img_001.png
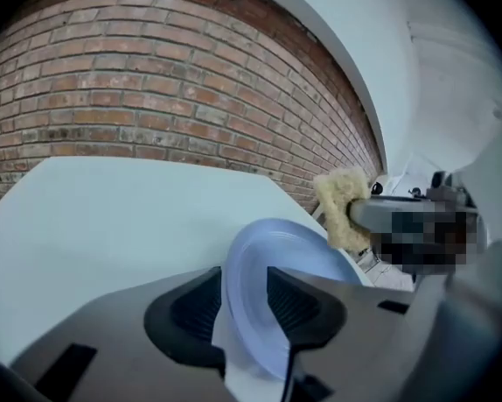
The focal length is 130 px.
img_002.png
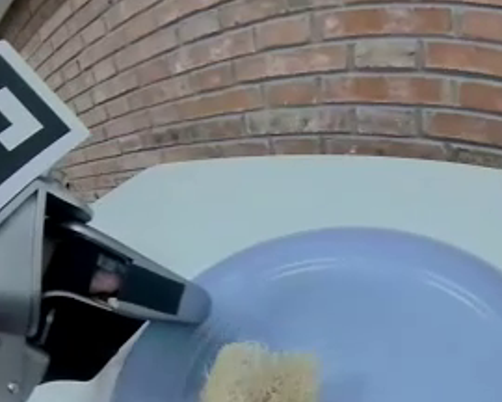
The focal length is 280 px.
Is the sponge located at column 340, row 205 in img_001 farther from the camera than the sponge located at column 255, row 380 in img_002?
Yes
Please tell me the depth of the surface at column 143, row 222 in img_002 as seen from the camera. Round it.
~42 centimeters
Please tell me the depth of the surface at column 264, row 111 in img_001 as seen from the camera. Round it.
~50 centimeters
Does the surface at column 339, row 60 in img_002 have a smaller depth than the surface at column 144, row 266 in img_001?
No
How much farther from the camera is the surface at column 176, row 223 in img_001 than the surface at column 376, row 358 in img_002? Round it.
6 centimeters
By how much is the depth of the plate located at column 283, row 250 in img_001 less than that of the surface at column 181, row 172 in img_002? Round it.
39 centimeters
